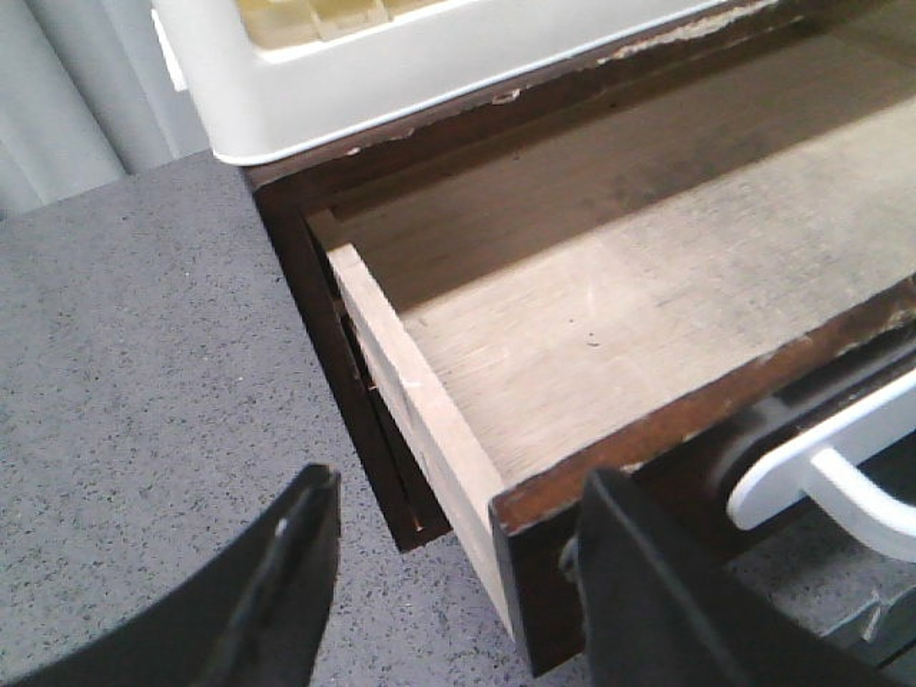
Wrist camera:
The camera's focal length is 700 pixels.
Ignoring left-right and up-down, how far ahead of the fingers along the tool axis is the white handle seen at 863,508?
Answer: The axial distance from the jaws to the white handle seen at 863,508 is 32 mm.
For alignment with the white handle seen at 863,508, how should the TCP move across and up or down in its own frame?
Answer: The alignment correction needed for the white handle seen at 863,508 in the gripper frame is 89 mm right and 22 mm down.
